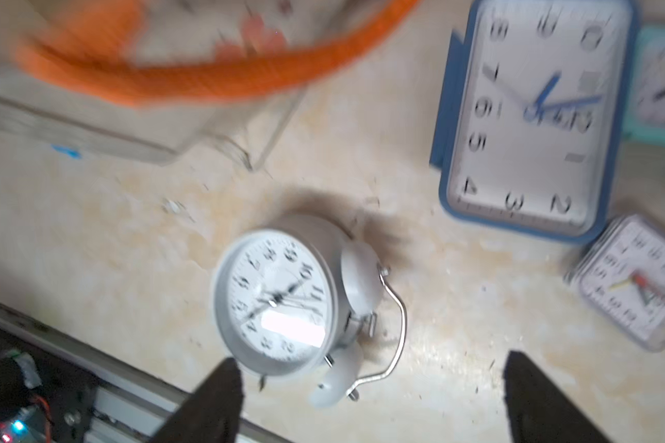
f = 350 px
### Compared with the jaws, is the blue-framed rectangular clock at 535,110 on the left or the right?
Right

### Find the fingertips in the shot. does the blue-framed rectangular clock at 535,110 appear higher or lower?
Higher

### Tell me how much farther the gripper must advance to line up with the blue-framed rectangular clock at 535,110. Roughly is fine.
6 inches

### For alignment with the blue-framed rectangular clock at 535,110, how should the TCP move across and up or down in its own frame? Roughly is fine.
Right by 4 inches and up by 1 inch

